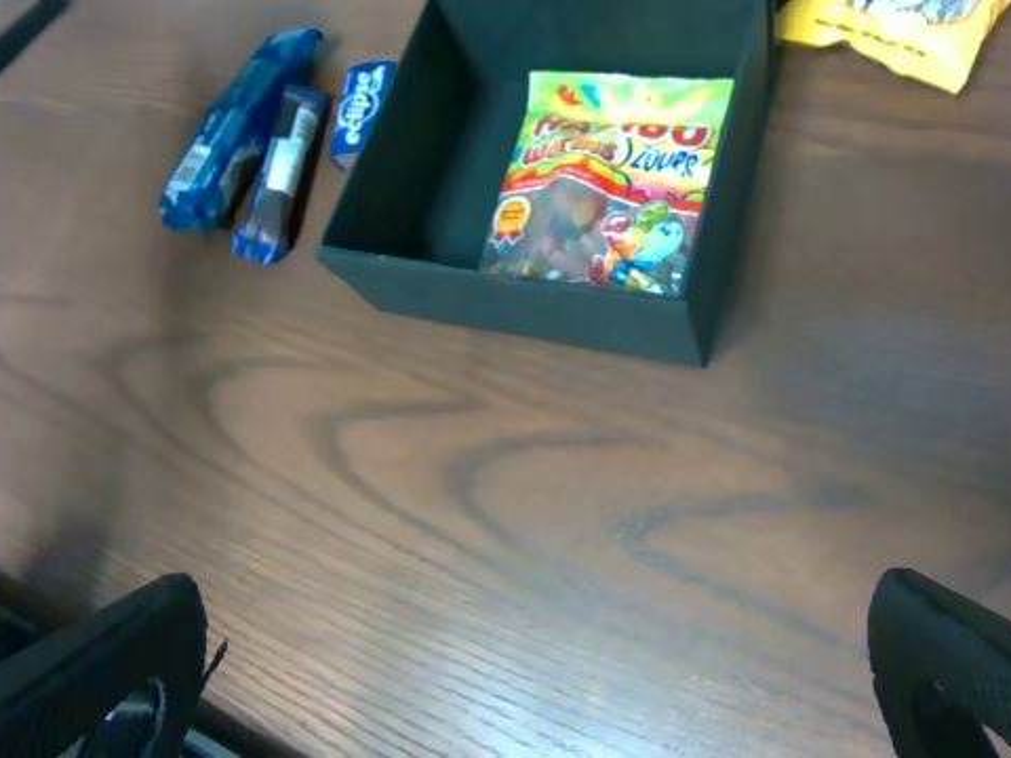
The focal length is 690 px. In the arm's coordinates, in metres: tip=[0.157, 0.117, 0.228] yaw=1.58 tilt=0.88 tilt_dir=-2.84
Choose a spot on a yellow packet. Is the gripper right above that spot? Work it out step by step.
Yellow packet: at (919, 34)
Where the gripper would land: (704, 651)
Gap right in the image ≈ 0.140 m
Gap up in the image ≈ 0.297 m
Image right, in the arm's axes = (cos(yaw), sin(yaw)) = (cos(1.58), sin(1.58)) = (-0.009, 1.000)
Image up, in the arm's axes = (-sin(yaw), cos(yaw)) = (-1.000, -0.009)
Move = gap right × image right + gap up × image up = 0.140 × (-0.009, 1.000) + 0.297 × (-1.000, -0.009) = (-0.298, 0.137) m
Goal = tip + move = (0.157, 0.117) + (-0.298, 0.137) = (-0.141, 0.254) m
Length of the move = √((-0.298)² + 0.137²) = 0.328 m
Lined up (within 0.02 m)? 0.328 ≥ 0.02, so no
